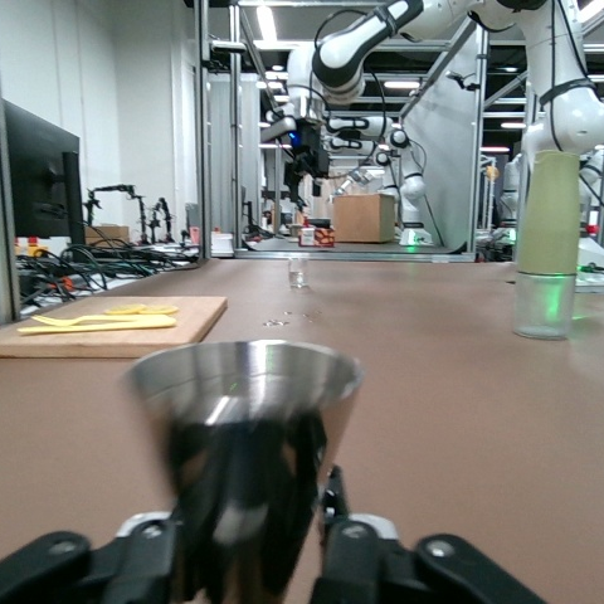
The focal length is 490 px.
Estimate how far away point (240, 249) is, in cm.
251.3
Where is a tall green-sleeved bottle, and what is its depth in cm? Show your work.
Pixel: (549, 233)
Edges: (542, 338), (553, 151)
Apparent size = sqrt((553 - 542)^2 + (338 - 151)^2) = 187 px
Real size: about 23.3 cm
Distance = focal length * real size / apparent size = 490 * 23.3 / 187 = 61.1 cm
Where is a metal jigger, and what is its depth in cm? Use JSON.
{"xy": [247, 415], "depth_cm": 10.3}
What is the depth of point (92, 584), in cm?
10.5
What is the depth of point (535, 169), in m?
0.615
